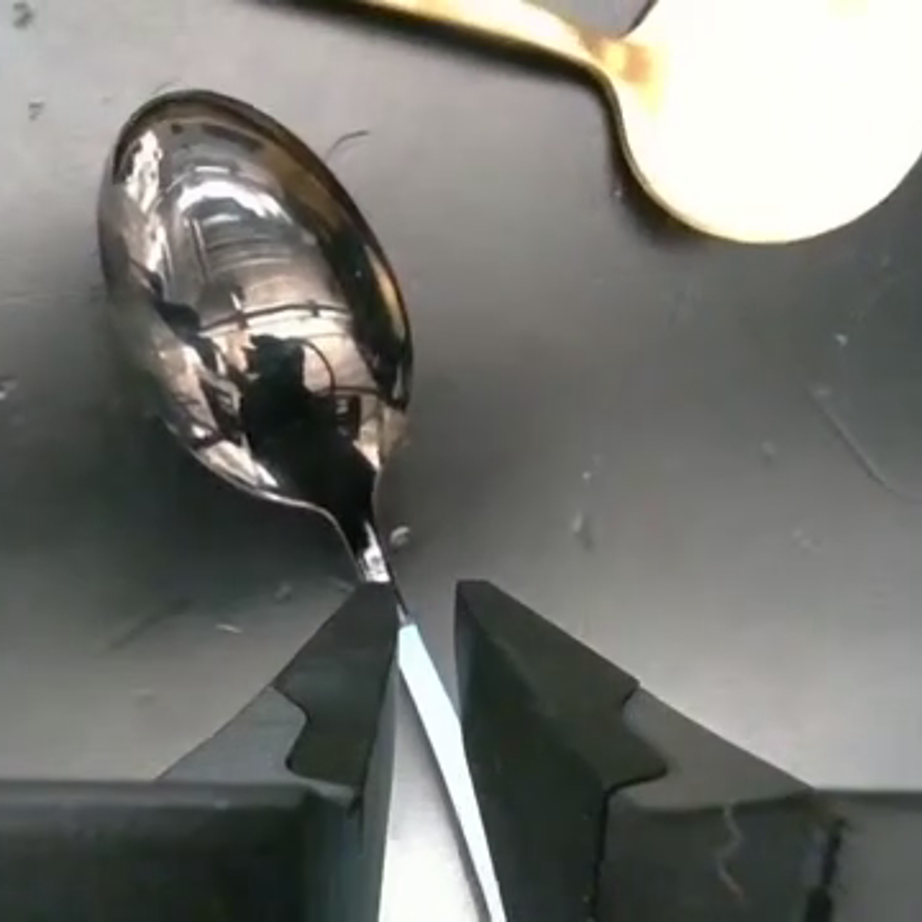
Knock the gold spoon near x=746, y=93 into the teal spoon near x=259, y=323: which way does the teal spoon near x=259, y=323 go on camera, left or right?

left

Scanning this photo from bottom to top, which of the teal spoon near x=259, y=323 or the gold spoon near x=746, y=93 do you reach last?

the gold spoon

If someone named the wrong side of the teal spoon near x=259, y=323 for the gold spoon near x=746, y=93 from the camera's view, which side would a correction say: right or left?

right

